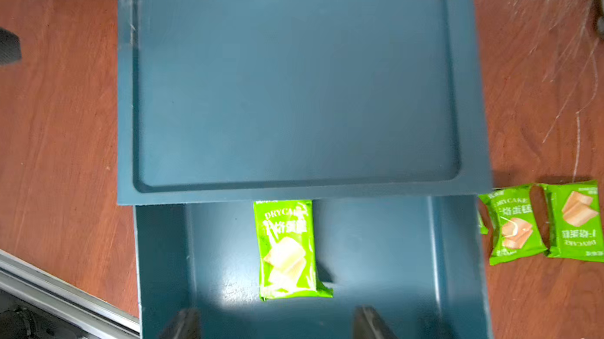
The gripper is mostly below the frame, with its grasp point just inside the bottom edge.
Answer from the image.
remaining gripper advance to the bright green cookie packet at (281, 218) (cm) ... 10
